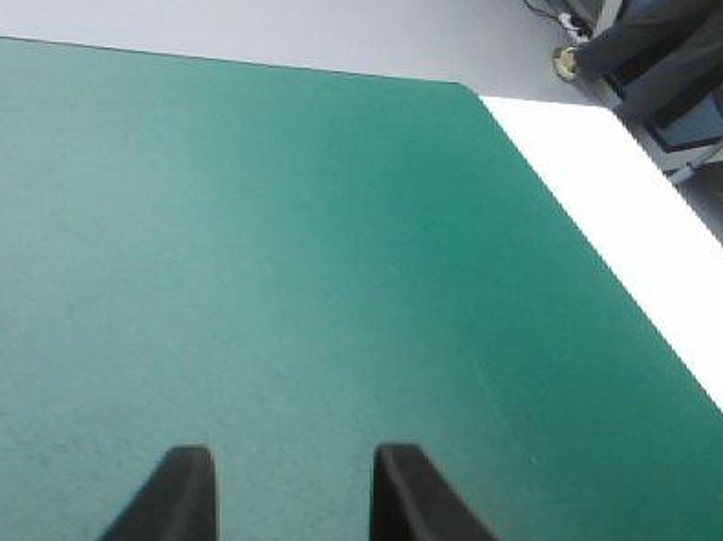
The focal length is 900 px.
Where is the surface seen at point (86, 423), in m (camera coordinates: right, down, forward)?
(-0.127, 0.071, 0.411)

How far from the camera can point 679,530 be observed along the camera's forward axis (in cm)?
68.0

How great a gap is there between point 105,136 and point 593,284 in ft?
1.613

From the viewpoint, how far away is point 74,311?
0.446 m

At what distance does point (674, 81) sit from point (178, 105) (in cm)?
324.9

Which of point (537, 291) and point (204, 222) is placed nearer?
point (204, 222)

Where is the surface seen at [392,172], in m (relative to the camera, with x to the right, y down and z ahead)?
(0.025, -0.081, 0.746)

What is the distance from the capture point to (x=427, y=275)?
68.0 centimetres

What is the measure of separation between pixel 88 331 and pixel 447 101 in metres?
0.551

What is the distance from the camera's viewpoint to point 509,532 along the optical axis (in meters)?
0.556

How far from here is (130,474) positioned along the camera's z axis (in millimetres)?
409

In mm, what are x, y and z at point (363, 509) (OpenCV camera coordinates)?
(1, 129, 489)

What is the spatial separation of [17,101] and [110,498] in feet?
0.813

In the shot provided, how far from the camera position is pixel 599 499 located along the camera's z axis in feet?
2.092

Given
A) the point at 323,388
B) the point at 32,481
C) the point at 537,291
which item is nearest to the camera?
the point at 32,481

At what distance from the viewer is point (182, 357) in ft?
1.551

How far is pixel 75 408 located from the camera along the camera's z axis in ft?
1.352

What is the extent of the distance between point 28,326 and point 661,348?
2.031ft

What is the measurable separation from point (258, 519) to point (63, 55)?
0.321 meters

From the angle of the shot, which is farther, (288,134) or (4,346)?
(288,134)

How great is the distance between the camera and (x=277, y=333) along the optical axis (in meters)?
0.533

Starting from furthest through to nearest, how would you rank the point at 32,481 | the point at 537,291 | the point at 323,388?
the point at 537,291 → the point at 323,388 → the point at 32,481

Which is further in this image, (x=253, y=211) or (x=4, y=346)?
(x=253, y=211)
